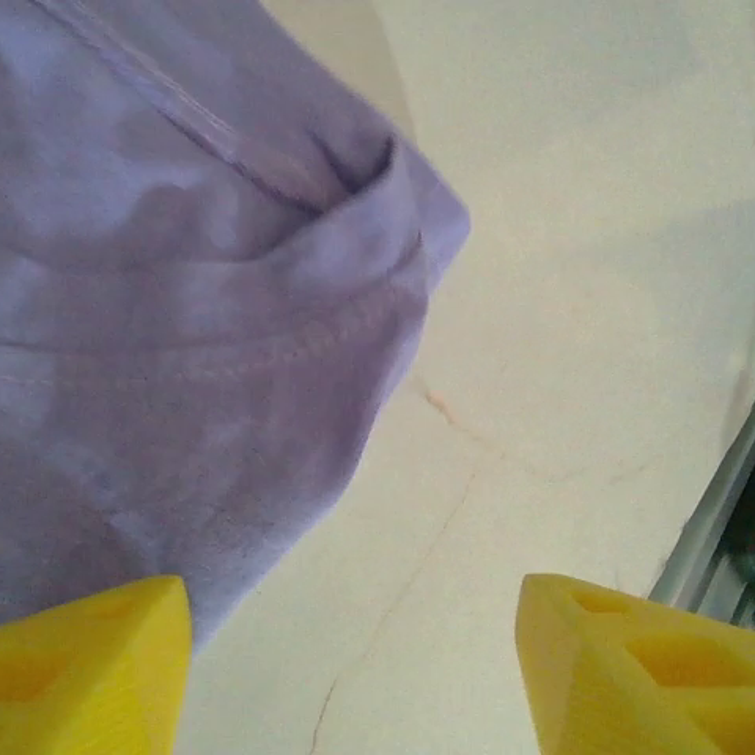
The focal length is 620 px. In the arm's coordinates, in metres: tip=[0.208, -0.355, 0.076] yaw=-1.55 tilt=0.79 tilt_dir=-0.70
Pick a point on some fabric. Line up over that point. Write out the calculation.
Fabric: at (145, 258)
Where the gripper would land: (223, 557)
Error right in the picture ≈ -0.020 m
Error up in the picture ≈ 0.065 m
Picture right, in the arm's axes = (cos(yaw), sin(yaw)) = (cos(-1.55), sin(-1.55)) = (0.021, -1.000)
Picture up, in the arm's axes = (-sin(yaw), cos(yaw)) = (1.000, 0.021)
Move = error right × picture right + error up × picture up = -0.020 × (0.021, -1.000) + 0.065 × (1.000, 0.021) = (0.065, 0.021) m
Goal = tip + move = (0.208, -0.355) + (0.065, 0.021) = (0.273, -0.334) m
Length of the move = √(0.065² + 0.021²) = 0.068 m
Lined up already (within 0.02 m)? 0.068 ≥ 0.02, so no
